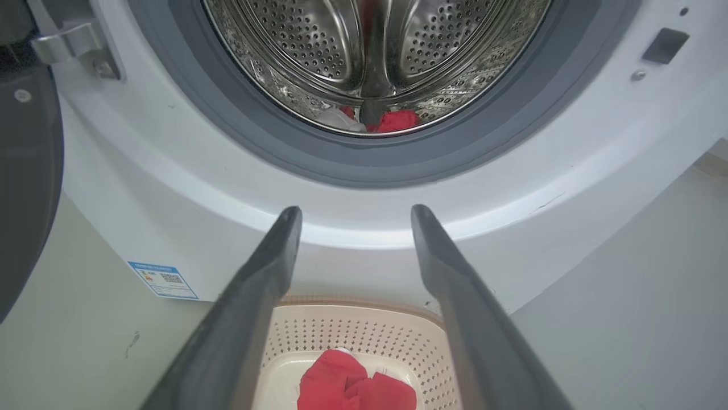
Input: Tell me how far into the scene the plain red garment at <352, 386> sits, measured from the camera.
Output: 369 mm
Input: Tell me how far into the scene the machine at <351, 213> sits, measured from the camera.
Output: 321 mm
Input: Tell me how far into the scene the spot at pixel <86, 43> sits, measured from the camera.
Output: 189 mm
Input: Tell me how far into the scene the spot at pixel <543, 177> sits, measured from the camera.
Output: 272 mm
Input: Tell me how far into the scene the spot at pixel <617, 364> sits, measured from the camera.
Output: 489 mm
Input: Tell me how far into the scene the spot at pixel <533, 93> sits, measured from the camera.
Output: 221 mm
